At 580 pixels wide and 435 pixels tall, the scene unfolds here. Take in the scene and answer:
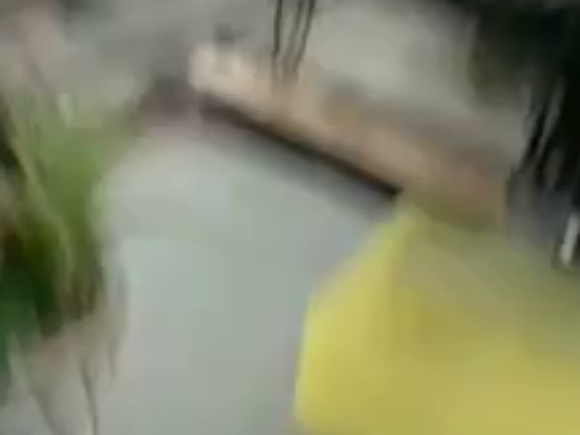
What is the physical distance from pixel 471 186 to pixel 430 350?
0.279 meters

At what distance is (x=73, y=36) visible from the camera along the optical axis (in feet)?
10.109

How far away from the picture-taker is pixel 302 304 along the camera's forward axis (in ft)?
1.782

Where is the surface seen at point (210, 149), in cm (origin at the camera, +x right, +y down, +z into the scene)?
(-5.7, -5.0, 70.0)

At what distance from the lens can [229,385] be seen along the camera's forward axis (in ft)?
1.508

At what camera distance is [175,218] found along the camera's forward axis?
1.953 feet

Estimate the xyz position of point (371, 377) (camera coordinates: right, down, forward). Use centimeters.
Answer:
(3.9, 7.6, 41.0)

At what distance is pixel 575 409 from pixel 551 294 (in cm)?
7.6

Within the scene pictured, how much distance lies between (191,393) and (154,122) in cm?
31.3

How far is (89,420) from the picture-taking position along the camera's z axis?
0.951ft

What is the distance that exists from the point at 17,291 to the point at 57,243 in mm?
18

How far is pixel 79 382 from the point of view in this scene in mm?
266

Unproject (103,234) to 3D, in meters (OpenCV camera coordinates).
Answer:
(-0.056, 0.006, 0.287)

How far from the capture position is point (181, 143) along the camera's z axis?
2.276 ft

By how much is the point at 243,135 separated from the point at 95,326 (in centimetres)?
47.2

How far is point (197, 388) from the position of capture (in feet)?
1.480

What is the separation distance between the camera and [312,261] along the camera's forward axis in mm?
594
